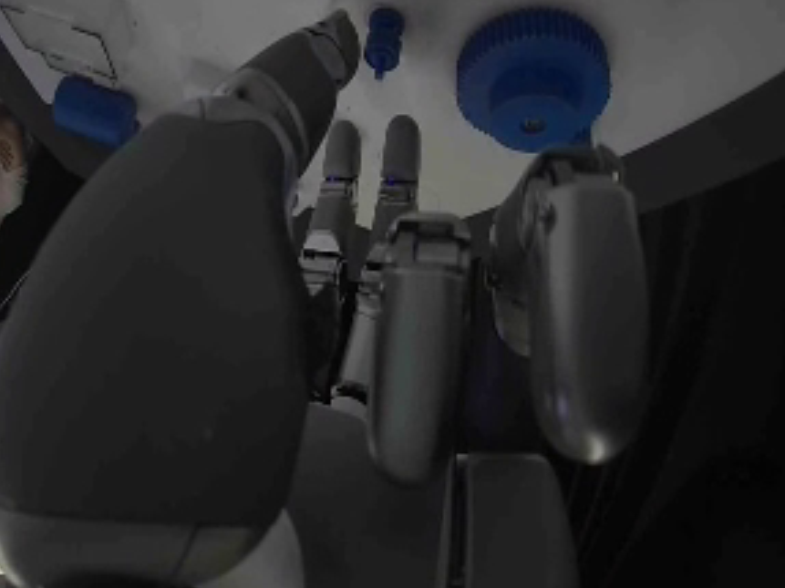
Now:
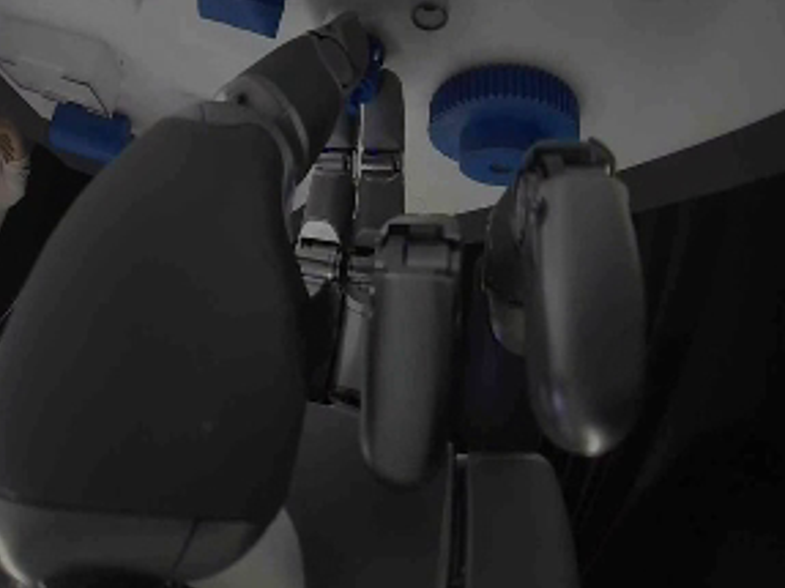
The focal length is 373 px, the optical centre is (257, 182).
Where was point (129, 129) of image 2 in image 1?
[134, 114]
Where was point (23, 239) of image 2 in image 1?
[17, 250]
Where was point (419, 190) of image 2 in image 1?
[436, 183]
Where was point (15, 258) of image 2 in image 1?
[7, 268]
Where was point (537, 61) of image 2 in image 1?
[567, 3]
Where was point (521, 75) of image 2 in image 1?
[552, 17]
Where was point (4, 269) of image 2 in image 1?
out of view
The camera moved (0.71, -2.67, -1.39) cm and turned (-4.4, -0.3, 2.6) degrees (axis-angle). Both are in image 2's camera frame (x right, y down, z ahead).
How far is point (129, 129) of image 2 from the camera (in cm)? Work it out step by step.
In image 1: (134, 114)
Lens distortion: too large to triangulate
Depth ~ 28.7 cm
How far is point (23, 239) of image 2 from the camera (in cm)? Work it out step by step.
In image 1: (17, 250)
Lens distortion: too large to triangulate
Depth ~ 137.4 cm
